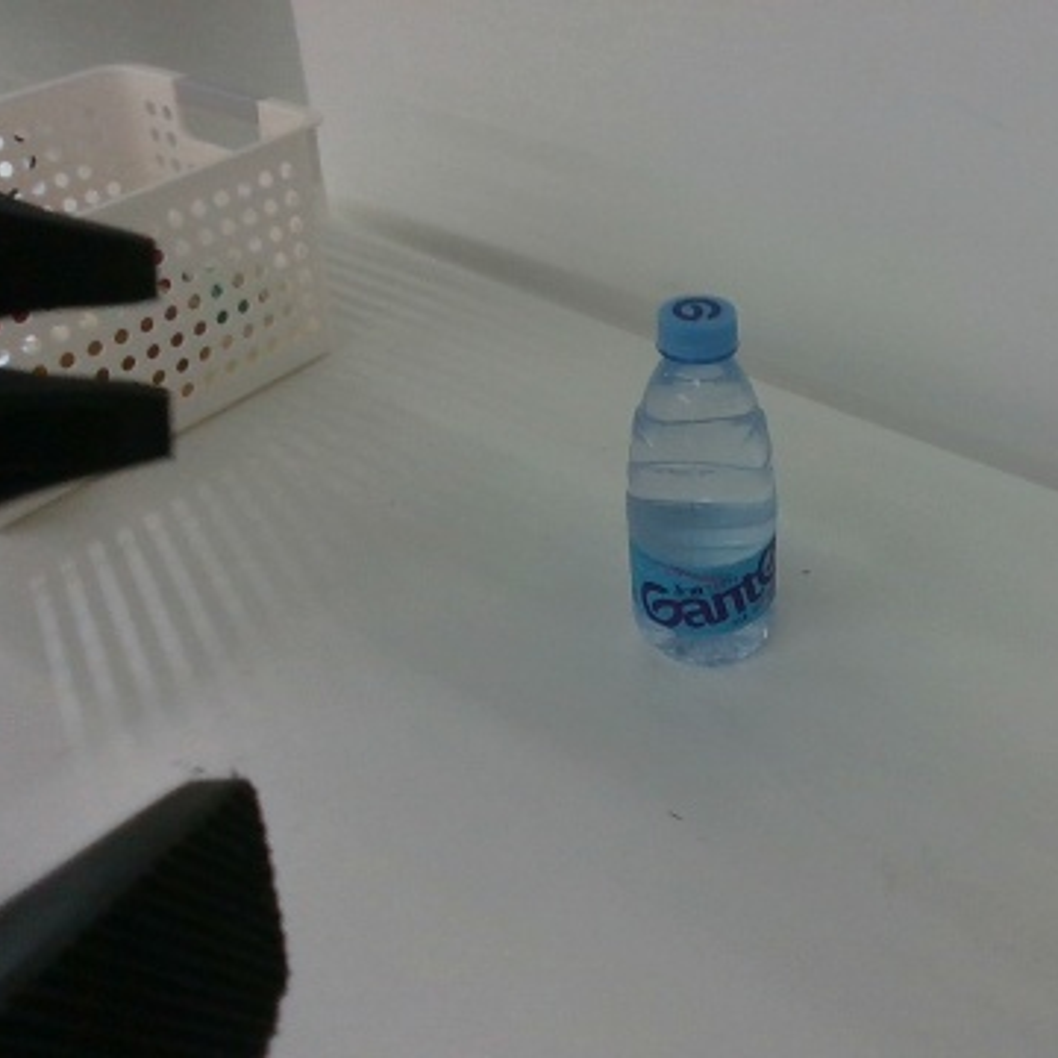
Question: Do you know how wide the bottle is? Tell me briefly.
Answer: Probably around 62mm.

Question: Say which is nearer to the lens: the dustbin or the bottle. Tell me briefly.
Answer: That's the bottle.

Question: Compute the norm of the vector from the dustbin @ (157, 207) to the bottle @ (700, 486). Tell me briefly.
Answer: roughly 350mm

